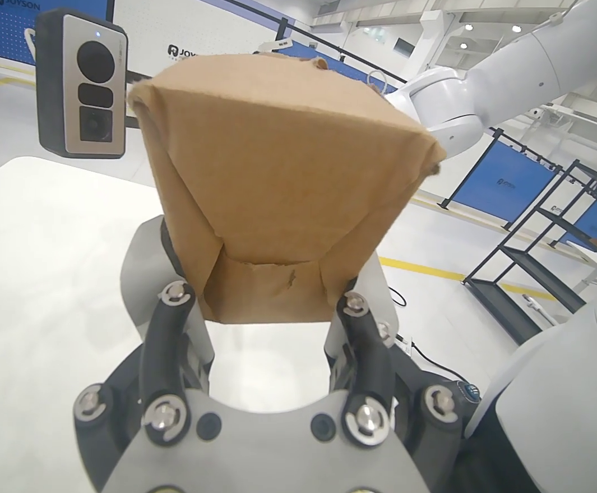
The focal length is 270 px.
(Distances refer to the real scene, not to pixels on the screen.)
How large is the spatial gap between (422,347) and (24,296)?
1602mm

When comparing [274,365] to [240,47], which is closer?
[274,365]

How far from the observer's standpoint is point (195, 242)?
0.300 feet

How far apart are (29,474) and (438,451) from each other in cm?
27.0

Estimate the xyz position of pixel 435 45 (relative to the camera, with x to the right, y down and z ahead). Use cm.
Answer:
(223.9, -325.5, 430.4)

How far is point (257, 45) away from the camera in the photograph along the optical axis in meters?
2.34

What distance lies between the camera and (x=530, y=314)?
2232 mm

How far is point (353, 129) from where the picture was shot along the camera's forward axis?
7.0 cm

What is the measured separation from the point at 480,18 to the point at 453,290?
15.472 feet

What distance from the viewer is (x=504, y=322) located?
194.9 centimetres

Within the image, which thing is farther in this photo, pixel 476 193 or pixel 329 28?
pixel 329 28

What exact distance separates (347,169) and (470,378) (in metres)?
1.73

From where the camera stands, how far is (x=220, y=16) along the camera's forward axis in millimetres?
2136

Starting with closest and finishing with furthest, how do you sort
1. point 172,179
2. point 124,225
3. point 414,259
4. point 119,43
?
point 172,179, point 119,43, point 124,225, point 414,259

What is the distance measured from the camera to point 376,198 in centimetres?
8.5

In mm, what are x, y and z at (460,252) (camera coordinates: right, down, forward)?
(1567, 53, 2732)

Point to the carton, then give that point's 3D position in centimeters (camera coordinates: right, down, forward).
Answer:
[273,179], at (-0.7, -2.0, 7.8)

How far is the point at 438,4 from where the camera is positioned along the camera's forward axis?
13.658ft
